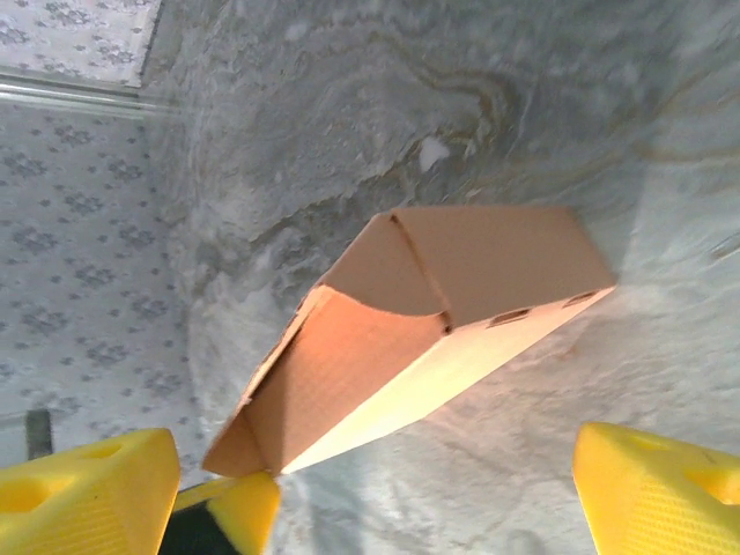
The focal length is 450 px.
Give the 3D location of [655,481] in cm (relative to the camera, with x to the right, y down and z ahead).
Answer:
(4.4, 3.1, 6.9)

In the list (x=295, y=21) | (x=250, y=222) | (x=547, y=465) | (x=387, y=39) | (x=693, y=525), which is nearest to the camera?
(x=693, y=525)

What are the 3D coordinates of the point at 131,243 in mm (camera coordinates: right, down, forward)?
(-371, -53, 692)

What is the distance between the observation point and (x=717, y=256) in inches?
6.09

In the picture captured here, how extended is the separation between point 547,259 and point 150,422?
0.631 metres

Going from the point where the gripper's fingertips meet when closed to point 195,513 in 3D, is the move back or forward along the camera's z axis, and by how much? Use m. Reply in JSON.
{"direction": "forward", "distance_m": 0.086}

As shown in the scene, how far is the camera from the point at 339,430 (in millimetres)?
174

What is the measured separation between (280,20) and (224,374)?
37.9cm

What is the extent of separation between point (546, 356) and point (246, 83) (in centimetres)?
36.1

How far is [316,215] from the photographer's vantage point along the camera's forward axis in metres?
0.349

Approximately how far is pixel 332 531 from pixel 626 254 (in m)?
0.326

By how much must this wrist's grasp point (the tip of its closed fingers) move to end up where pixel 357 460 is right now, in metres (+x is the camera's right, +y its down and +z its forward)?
(-0.011, 0.101, 0.244)

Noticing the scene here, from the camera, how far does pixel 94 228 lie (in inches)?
26.33

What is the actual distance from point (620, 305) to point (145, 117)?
0.746 m

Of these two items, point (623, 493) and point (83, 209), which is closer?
point (623, 493)

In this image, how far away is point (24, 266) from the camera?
0.603 meters

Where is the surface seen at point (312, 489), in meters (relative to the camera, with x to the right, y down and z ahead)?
(-0.052, 0.186, 0.396)

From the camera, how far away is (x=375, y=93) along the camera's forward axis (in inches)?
11.14

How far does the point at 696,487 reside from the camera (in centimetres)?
6.6

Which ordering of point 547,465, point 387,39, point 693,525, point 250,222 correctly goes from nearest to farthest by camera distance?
point 693,525 → point 547,465 → point 387,39 → point 250,222

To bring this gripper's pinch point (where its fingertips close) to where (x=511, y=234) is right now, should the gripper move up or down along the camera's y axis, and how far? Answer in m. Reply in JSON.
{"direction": "up", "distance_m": 0.051}

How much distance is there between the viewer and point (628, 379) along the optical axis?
0.181 m

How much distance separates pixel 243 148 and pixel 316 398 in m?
0.333

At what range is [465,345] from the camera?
14.3 centimetres

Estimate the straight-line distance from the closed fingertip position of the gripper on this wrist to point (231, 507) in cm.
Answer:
12.8

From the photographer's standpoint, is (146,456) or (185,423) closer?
(146,456)

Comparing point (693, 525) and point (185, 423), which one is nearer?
point (693, 525)
